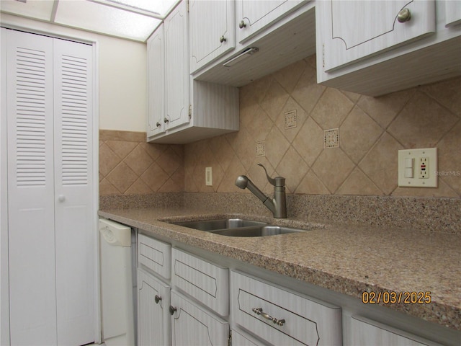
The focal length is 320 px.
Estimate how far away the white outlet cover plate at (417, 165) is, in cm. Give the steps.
Endpoints: (397, 167), (437, 167)
Actual size: about 13.5 cm
Apparent size = 437 - 397 = 40 px
Distance = focal length * actual size / apparent size = 320 * 13.5 / 40 = 108.0 cm
